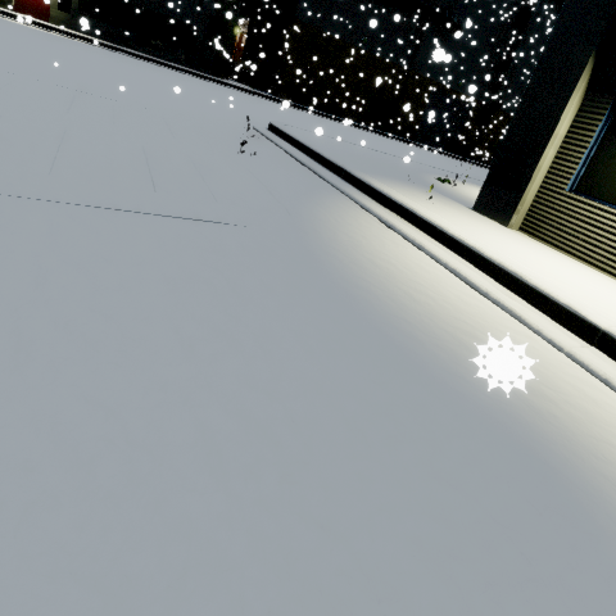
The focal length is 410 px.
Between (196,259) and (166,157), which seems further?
(166,157)

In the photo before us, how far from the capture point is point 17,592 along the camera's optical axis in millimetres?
1132

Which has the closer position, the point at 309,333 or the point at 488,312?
the point at 309,333

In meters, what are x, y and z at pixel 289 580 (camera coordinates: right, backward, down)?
(-0.05, -1.30, 0.79)

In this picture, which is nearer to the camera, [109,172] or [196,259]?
[196,259]

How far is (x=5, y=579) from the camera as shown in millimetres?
1148

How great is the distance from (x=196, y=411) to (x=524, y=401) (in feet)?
6.40

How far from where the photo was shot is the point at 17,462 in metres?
1.40

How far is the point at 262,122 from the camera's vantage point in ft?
40.9

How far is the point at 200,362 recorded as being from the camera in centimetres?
201

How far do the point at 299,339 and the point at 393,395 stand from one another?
24.0 inches

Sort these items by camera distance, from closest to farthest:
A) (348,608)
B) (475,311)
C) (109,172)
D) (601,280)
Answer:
(348,608) < (475,311) < (109,172) < (601,280)

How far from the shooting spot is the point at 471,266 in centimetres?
456

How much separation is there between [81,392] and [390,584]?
1292mm

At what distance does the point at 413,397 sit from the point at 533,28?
4006cm

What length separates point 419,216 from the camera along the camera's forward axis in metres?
5.40

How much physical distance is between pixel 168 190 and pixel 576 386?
3.92 meters

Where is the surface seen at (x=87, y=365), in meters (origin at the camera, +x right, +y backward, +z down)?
(-0.90, -1.82, 0.22)

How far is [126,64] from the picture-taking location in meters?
16.2

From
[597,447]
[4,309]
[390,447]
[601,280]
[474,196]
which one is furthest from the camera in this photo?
[474,196]

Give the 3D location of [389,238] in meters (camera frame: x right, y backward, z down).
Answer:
(1.02, -4.91, -0.87)

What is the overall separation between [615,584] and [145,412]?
6.21 ft

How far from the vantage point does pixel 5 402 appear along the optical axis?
157 cm
